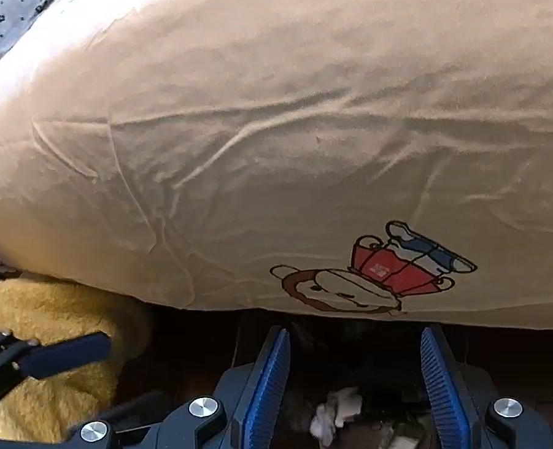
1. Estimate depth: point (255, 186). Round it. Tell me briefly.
Roughly 15 centimeters from the viewpoint.
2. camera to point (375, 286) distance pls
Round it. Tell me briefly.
Its depth is about 19 centimeters.
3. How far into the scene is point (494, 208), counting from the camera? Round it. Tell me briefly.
Roughly 12 centimeters from the viewpoint.
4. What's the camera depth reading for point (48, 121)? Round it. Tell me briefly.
It's 18 centimeters away.
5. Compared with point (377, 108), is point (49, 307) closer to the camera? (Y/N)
N.
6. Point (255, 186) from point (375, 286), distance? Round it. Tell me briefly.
I'd say 9 centimeters.
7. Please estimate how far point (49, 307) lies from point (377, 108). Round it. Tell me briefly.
The distance is about 41 centimeters.
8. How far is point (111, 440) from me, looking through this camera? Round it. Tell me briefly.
The depth is 7 centimeters.
